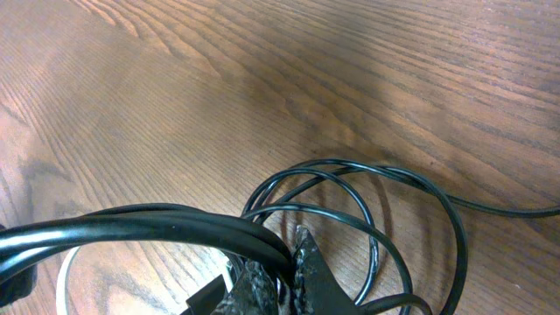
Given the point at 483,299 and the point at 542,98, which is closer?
the point at 483,299

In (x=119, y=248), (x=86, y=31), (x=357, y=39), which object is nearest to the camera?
(x=357, y=39)

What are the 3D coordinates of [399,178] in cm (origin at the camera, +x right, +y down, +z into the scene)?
(8.2, 1.5, 18.9)

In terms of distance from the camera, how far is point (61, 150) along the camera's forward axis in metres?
0.343

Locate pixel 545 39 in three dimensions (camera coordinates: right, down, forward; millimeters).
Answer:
(180, -78, 189)

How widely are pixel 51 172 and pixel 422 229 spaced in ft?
1.297

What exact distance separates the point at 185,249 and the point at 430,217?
0.617ft

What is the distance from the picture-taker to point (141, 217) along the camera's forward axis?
6.8 cm

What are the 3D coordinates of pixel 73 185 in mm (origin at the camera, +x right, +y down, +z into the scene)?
(-228, 33, 314)

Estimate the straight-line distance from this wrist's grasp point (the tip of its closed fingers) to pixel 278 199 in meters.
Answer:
0.123

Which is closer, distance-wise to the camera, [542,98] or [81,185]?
[542,98]

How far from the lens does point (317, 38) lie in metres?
0.257

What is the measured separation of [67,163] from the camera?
0.331 meters

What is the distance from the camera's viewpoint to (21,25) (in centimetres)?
49.5

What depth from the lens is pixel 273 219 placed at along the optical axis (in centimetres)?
21.8

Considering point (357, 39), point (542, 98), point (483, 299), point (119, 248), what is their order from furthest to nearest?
point (119, 248) → point (357, 39) → point (542, 98) → point (483, 299)

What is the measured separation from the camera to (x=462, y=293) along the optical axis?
16.2 centimetres

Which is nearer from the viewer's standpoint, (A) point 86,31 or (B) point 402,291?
(B) point 402,291

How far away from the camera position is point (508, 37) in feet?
0.650

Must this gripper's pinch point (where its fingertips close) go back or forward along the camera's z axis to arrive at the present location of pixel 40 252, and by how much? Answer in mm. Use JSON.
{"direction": "back", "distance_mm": 32}

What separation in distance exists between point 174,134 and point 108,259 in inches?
5.23

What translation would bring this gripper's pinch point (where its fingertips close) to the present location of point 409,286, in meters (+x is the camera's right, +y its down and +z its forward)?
(0.079, 0.042, 0.072)

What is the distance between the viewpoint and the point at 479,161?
0.180 metres

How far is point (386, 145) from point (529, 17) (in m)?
0.133

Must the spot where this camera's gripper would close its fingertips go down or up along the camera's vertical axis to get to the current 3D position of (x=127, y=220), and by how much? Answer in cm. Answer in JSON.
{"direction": "up", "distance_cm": 2.0}

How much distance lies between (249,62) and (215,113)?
2.36 inches

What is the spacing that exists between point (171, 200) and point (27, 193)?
8.73 inches
